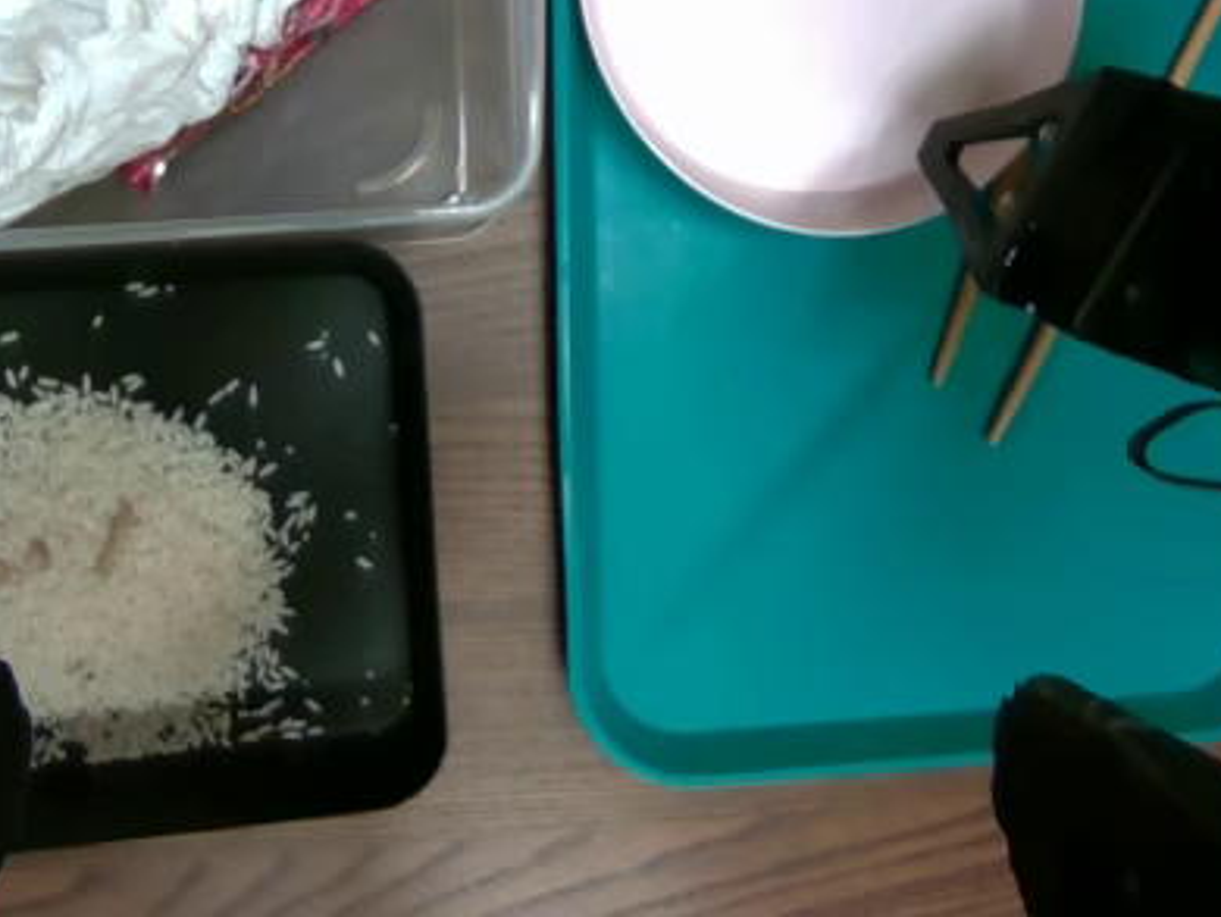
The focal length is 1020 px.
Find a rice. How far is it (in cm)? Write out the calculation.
Position in the image: (126, 608)
Edges: (87, 386), (87, 758)
Size in pixels = 758 − 386 = 372 px
Physical size ≈ 13.1 cm
Distance from the camera = focal length × physical size ÷ size in pixels = 1020 × 13.1 ÷ 372 = 35.9 cm
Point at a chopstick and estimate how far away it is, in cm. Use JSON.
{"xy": [1213, 14], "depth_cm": 39.1}
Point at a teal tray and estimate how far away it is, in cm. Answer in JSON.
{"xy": [843, 568], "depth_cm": 38.9}
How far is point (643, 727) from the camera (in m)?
0.380
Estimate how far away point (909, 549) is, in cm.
39.2
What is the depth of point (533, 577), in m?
0.376
